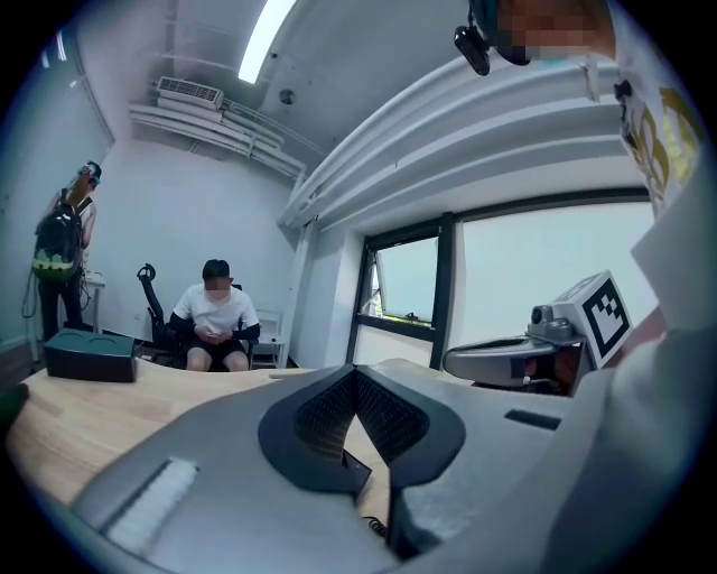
Estimate the camera's range to the spot at (x=334, y=142). Give it in m. Leave out the unit.
Answer:
2.0
Is the spot at (x=458, y=215) more in the foreground than the spot at (x=282, y=345)? Yes or no?
Answer:
yes
Which is at less depth: the spot at (x=357, y=242) or the spot at (x=443, y=276)?
Answer:
spot at (x=443, y=276)
Depth of the spot at (x=474, y=336) from the viewer? Give it in m. Leave out the unit.
Answer:
0.9
Looking at this photo, what's the depth of the spot at (x=280, y=147)? Give it in m. Leave out the unit.
Answer:
1.8
